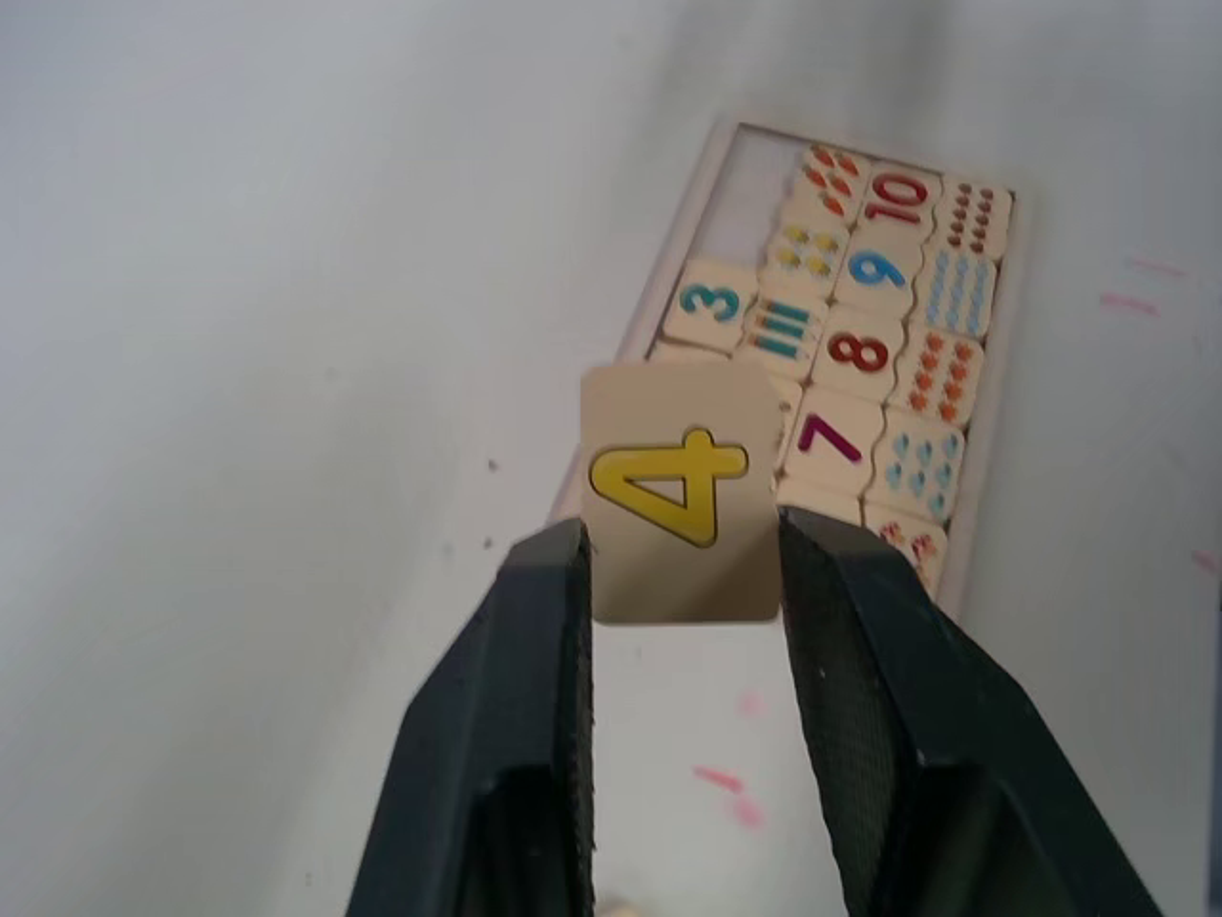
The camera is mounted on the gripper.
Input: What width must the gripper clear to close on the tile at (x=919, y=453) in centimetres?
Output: Around 2.9 cm, I'd say.
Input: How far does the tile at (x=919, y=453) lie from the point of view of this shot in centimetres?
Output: 24.9 cm from the camera.
